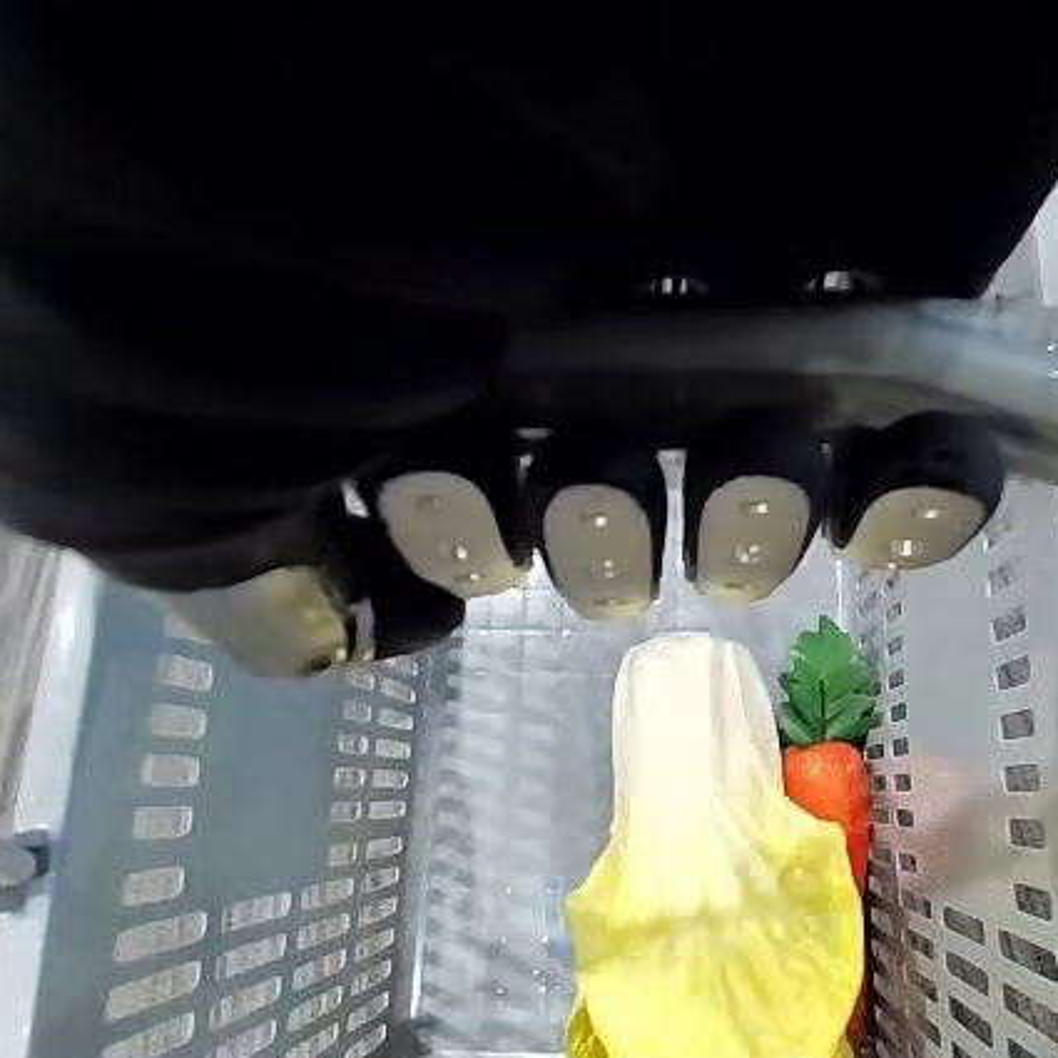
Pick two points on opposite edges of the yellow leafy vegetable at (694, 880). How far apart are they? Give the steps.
Actual size ≈ 10.6 cm
Edge pixels: (586, 879), (855, 883)
Size in the image = √((855 - 586)² + (883 - 879)²) = 269 px
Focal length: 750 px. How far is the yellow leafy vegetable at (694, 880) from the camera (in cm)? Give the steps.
Distance = focal length × actual size / size in the image = 750 × 10.6 / 269 = 29.6 cm
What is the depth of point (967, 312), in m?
0.07
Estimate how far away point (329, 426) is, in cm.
6.1
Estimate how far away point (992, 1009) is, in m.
0.21
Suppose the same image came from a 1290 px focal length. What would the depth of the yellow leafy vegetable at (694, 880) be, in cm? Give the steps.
Distance = focal length × actual size / size in the image = 1290 × 10.6 / 269 = 50.8 cm
